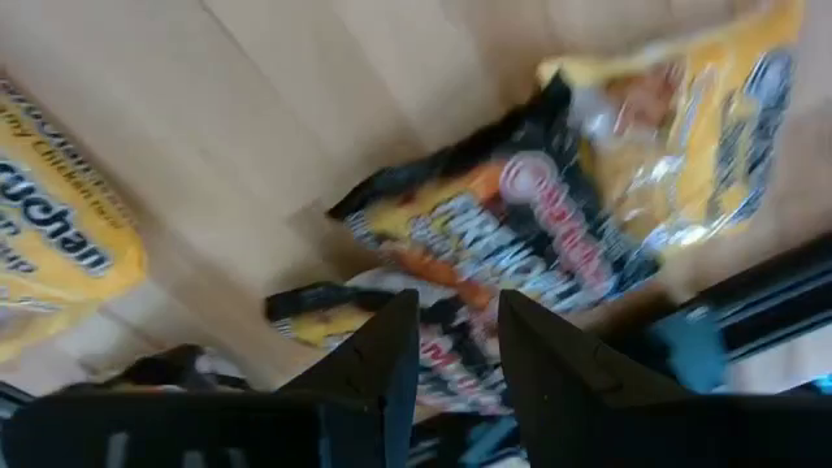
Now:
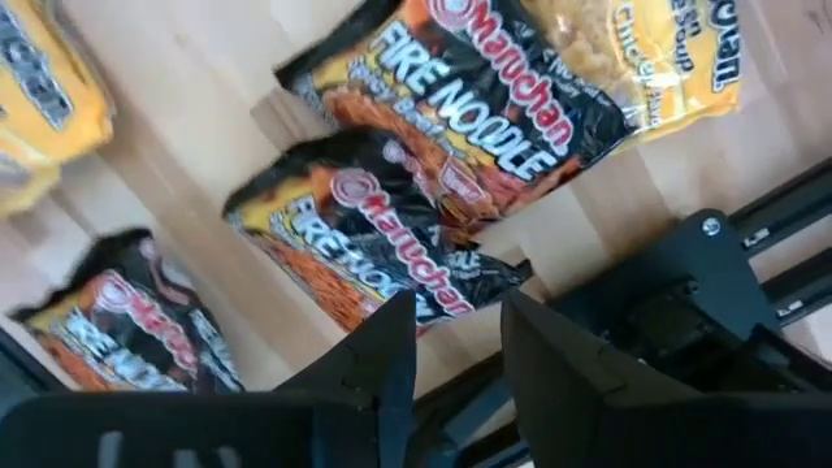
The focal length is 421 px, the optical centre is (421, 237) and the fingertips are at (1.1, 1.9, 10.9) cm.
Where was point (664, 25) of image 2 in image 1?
[704, 183]
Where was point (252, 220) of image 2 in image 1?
[305, 335]
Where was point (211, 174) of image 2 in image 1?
[248, 271]
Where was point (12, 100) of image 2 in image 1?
[40, 257]
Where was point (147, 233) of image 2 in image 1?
[201, 350]
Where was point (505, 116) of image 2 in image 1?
[557, 269]
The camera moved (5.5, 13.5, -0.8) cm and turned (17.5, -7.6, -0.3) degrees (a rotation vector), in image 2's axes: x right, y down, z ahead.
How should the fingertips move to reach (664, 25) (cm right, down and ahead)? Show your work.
In image 1: (704, 183)
Lens distortion: small
Corrected for the turn = (704, 183) rotated by (-17.5, 7.6, 0.3) degrees = (797, 316)
Shift in y = 316 - 25 = 291 px
Pixels from centre = 316 - 237 = 79 px
Depth = (focal length * move down - pixels from centre * move ahead) / shift = (421 * 13.5 - 79 * (-0.8)) / 291 = (5683.5 - (-63.2)) / 291 = 5746.7 / 291 = 19.7 cm
Right of the camera ~ 11.6 cm
Down from the camera ~ -10.0 cm
Offset = (right, down, depth) - fingertips = (11.6, -10.0, 19.7) - (1.1, 1.9, 10.9) = (10.5, -11.9, 8.8) cm
If I closed now, would that point be between the fingertips? no
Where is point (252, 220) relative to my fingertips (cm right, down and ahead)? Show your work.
In image 1: (305, 335)
Lens distortion: small
Corrected for the turn = (305, 335) rotated by (-17.5, 7.6, 0.3) degrees = (352, 480)
Shift in y = 480 - 220 = 260 px
Pixels from centre = 480 - 237 = 243 px
Depth = (focal length * move down - pixels from centre * move ahead) / shift = (421 * 13.5 - 243 * (-0.8)) / 260 = (5683.5 - (-194.4)) / 260 = 5877.9 / 260 = 22.6 cm
Right of the camera = (x - centre x) * depth / focal length = (252 - 421) * 22.6 / 421 = -9.1 cm
Down from the camera = (y - centre y) * depth / focal length = (220 - 237) * 22.6 / 421 = -0.9 cm
Offset = (right, down, depth) - fingertips = (-9.1, -0.9, 22.6) - (1.1, 1.9, 10.9) = (-10.2, -2.8, 11.7) cm
If I closed now, would that point be between the fingertips? no
